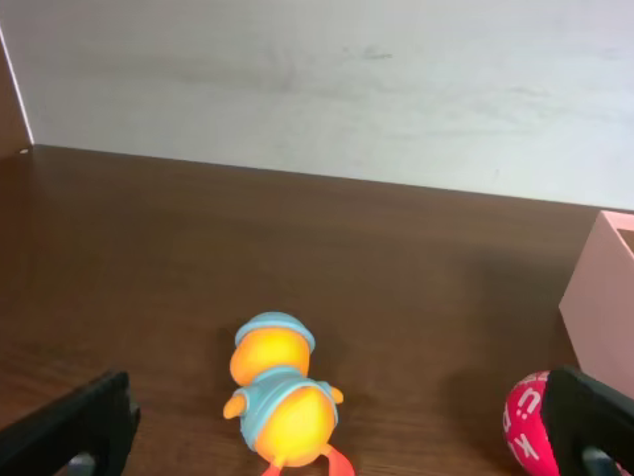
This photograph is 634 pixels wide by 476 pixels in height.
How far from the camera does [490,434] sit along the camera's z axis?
0.281m

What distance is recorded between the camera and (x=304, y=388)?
0.815 feet

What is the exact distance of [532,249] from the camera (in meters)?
0.494

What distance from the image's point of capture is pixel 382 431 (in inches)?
11.13

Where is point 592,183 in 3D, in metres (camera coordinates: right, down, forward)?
(0.400, -0.080, 0.595)

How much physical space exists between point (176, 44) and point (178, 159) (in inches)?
6.91

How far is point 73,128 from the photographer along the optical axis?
0.730 metres

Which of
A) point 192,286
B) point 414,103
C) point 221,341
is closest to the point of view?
point 221,341

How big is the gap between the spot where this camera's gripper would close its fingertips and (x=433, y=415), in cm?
23.2

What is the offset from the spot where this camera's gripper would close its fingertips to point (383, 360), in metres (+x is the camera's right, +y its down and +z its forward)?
(0.048, 0.063, 0.243)

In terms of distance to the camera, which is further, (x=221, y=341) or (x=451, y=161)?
(x=451, y=161)

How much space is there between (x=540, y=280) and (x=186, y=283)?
36.2 cm

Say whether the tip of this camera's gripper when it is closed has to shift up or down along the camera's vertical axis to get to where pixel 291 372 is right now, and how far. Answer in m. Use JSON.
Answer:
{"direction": "down", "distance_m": 0.050}

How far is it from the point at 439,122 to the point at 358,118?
0.116 meters

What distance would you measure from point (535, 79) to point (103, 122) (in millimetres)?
655

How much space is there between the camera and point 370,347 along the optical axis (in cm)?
35.1

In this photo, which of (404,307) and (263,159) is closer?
(404,307)

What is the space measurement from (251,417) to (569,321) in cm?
29.5

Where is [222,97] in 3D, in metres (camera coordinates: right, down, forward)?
(-0.141, -0.211, 0.653)

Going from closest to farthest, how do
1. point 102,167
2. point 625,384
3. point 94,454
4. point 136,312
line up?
point 94,454
point 625,384
point 136,312
point 102,167

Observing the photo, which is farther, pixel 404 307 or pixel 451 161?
pixel 451 161

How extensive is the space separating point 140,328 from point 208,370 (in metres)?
0.080

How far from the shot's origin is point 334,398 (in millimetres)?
277

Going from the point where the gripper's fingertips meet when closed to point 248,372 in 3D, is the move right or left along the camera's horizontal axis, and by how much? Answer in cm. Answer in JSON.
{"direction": "left", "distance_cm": 4.9}

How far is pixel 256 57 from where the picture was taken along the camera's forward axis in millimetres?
615

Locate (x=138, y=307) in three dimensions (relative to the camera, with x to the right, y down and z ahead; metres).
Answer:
(-0.159, 0.062, 0.392)

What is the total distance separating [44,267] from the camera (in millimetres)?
443
